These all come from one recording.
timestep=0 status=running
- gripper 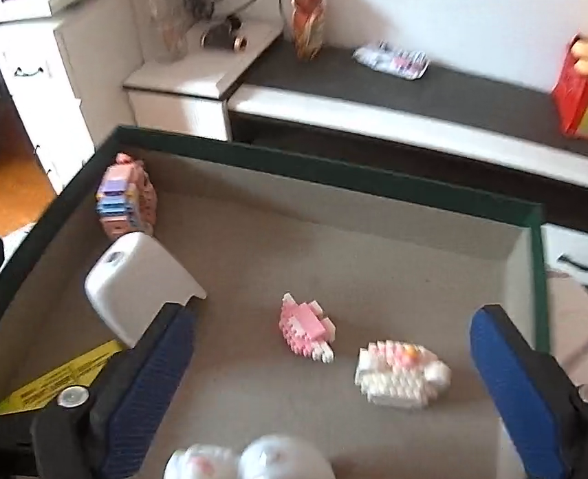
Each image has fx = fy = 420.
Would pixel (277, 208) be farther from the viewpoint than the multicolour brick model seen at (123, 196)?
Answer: Yes.
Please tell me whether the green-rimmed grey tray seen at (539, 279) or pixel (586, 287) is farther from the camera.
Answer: pixel (586, 287)
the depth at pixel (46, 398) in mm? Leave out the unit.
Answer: 192
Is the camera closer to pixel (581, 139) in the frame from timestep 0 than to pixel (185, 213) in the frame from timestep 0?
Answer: No.
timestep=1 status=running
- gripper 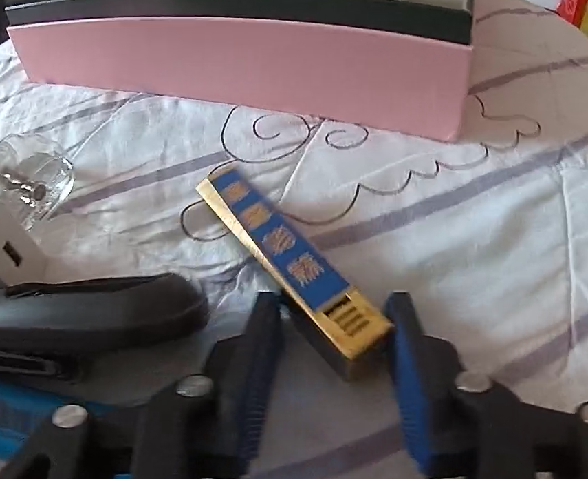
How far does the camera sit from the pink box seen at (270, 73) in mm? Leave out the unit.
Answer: 176
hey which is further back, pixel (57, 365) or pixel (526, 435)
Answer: pixel (57, 365)
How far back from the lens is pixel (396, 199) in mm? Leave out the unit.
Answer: 151
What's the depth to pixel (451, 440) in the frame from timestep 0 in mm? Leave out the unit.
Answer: 189
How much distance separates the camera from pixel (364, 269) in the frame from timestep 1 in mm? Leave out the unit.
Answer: 135
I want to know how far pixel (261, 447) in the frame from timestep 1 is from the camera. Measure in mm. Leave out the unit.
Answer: 103
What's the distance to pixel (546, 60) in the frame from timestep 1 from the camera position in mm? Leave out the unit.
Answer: 204
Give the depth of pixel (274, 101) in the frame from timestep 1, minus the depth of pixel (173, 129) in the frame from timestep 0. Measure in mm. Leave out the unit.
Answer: -870
